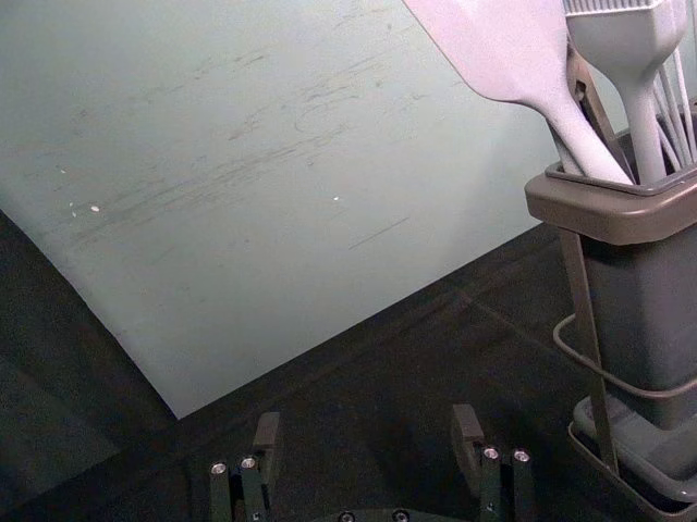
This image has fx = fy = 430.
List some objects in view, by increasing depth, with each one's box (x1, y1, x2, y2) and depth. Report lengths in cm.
white basting brush: [563, 0, 687, 183], 13.9 cm
dark gray utensil holder: [525, 165, 697, 430], 14.7 cm
white spatula: [404, 0, 632, 184], 15.6 cm

